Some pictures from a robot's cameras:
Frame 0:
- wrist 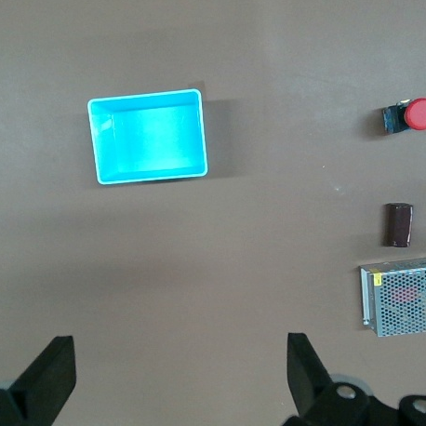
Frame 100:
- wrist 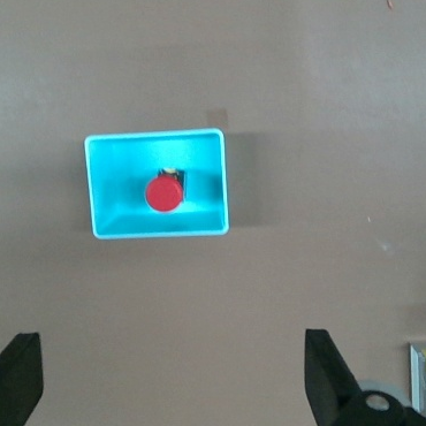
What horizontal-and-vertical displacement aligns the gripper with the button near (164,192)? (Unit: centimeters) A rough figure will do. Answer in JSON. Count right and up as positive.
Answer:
{"right_cm": -3, "up_cm": 2}
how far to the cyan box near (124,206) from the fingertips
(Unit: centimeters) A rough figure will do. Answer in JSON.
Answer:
{"estimate_cm": 39}
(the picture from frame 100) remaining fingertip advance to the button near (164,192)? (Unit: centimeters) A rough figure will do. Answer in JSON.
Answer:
{"estimate_cm": 29}
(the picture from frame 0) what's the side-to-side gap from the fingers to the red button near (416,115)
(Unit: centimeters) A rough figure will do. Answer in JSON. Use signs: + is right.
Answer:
{"right_cm": 27}
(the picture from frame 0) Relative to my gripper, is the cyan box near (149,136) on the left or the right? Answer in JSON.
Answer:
{"estimate": "left"}
